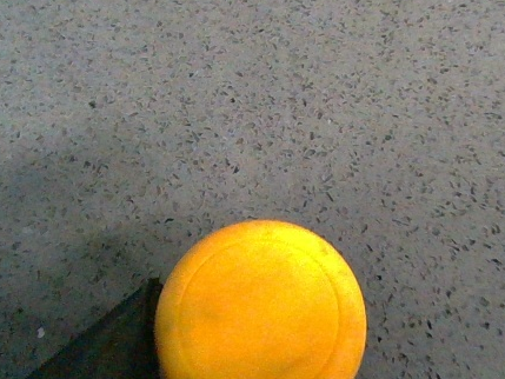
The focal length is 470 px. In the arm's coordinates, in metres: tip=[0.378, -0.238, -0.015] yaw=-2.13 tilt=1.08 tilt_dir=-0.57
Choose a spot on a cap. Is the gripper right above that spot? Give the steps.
Cap: at (261, 326)
Spot straight below the gripper: (336, 297)
Gap right in the image ~ -0.016 m
Gap up in the image ~ -0.011 m
Image right, in the arm's axes = (cos(yaw), sin(yaw)) = (cos(-2.13), sin(-2.13)) = (-0.531, -0.848)
Image up, in the arm's axes = (-sin(yaw), cos(yaw)) = (0.848, -0.531)
Move = gap right * image right + gap up * image up = -0.016 * (-0.531, -0.848) + (-0.011) * (0.848, -0.531) = (-0.001, 0.019) m
Goal = tip + move = (0.378, -0.238) + (-0.001, 0.019) = (0.377, -0.219) m
Distance to move = sqrt((-0.001)**2 + 0.019**2) = 0.019 m
Lined up (within 0.02 m)? 0.019 < 0.02, so yes
